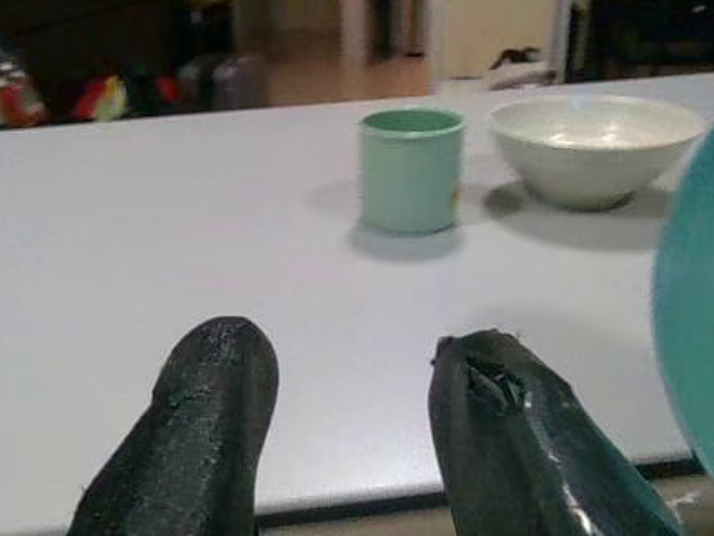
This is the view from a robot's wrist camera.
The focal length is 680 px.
**Question:** Is the spot at (x=400, y=193) less than 88 centimeters from the camera? True or false?
**Answer:** true

**Question:** Is the spot at (x=515, y=205) less than 40 centimeters from the camera? True or false?
**Answer:** false

**Question:** Is the spot at (x=82, y=511) less than 3.8 centimeters from the camera? True or false?
**Answer:** false

